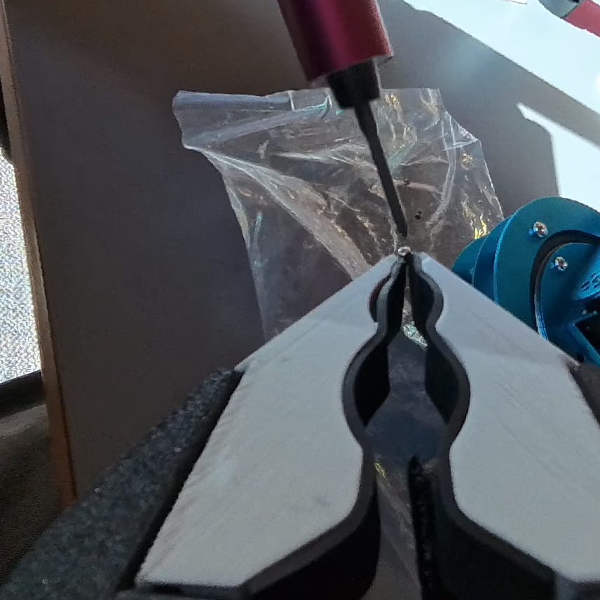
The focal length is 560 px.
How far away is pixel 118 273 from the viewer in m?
0.204

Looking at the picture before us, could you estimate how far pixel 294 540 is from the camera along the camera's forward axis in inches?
2.69

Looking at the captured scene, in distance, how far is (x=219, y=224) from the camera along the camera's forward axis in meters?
0.228

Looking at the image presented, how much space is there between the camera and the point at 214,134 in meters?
0.222

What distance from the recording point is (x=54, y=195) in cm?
20.7

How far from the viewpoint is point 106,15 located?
0.808ft

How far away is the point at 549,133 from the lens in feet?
1.213

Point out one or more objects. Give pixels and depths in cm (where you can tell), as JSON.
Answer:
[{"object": "small screw", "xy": [401, 250]}, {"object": "desk", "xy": [120, 153], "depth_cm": 22.3}]

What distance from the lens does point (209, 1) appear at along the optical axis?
27.5cm
